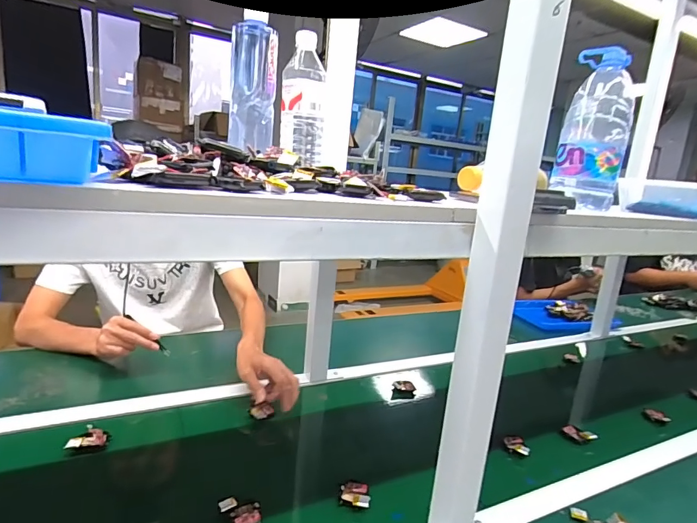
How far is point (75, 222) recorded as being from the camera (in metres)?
0.309

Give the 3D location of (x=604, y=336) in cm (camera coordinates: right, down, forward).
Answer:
(74.2, 21.7, 123.8)

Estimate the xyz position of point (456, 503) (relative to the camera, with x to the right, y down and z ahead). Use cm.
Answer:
(12.8, 28.6, 50.8)

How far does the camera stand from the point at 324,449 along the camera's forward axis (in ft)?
3.015

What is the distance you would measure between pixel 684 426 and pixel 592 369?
0.438 meters

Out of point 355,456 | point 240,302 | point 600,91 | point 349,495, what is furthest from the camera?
point 240,302

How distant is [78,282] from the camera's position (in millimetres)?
1029

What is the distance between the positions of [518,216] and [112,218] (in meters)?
0.369

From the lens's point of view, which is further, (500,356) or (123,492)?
(123,492)

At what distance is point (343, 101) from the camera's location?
0.780 meters

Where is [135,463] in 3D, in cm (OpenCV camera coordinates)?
(-53.0, 50.1, 106.8)

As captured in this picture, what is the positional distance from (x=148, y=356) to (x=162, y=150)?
32.99 inches

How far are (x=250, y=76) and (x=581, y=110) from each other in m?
0.504

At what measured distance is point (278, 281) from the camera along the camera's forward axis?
2833 millimetres

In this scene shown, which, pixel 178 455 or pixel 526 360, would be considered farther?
pixel 526 360

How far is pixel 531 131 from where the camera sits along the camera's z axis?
418mm

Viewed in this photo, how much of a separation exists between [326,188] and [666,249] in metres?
0.535

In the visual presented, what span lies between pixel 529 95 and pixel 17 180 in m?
0.420

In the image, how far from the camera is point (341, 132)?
0.799 m

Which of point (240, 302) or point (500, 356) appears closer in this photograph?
point (500, 356)

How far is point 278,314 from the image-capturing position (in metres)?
2.851

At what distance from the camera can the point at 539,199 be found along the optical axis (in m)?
0.642

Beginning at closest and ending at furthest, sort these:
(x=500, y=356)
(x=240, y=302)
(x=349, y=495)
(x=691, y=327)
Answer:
(x=500, y=356) → (x=349, y=495) → (x=240, y=302) → (x=691, y=327)
